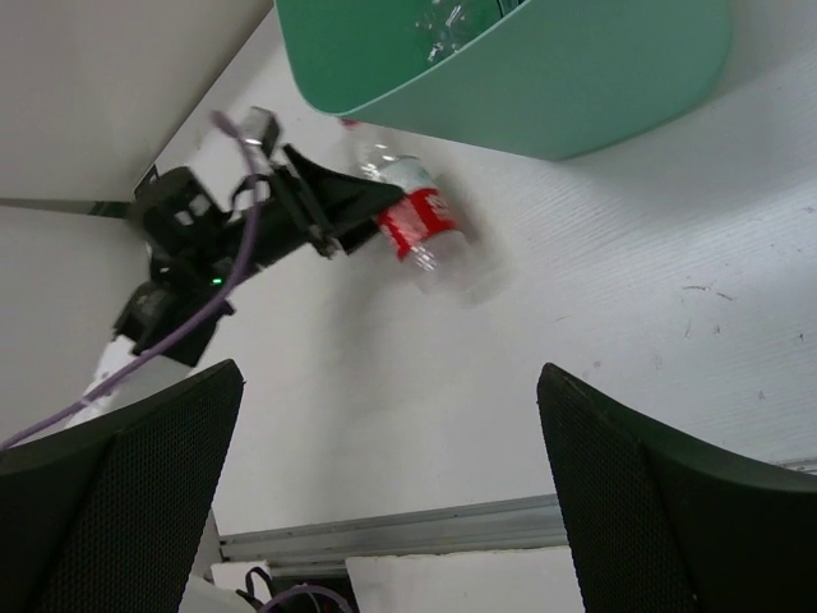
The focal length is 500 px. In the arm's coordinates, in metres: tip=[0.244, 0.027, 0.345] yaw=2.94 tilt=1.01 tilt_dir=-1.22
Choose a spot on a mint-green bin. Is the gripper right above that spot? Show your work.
Mint-green bin: pixel (568, 77)
Going straight down, the gripper lands at: (664, 309)
Error right in the picture ≈ -0.014 m
Error up in the picture ≈ 0.135 m
Picture right, in the arm's axes = (cos(yaw), sin(yaw)) = (cos(2.94), sin(2.94)) = (-0.980, 0.200)
Picture up, in the arm's axes = (-sin(yaw), cos(yaw)) = (-0.200, -0.980)
Move = error right · picture right + error up · picture up = -0.014 · (-0.980, 0.200) + 0.135 · (-0.200, -0.980) = (-0.013, -0.135) m
Target = tip + move = (0.244, 0.027) + (-0.013, -0.135) = (0.231, -0.108) m
Length of the move = √((-0.013)² + (-0.135)²) = 0.136 m
Lined up (within 0.02 m)? 0.136 ≥ 0.02, so no
